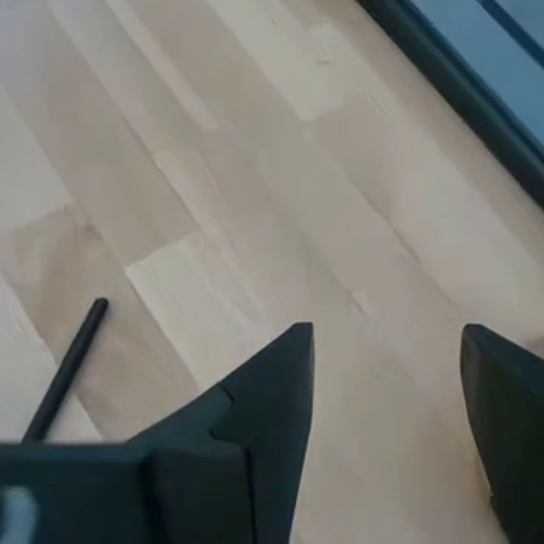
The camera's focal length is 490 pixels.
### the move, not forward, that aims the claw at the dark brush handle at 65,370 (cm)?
14.2 cm left, 6.9 cm down.

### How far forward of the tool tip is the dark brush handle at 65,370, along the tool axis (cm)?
Approximately 10.2 cm.

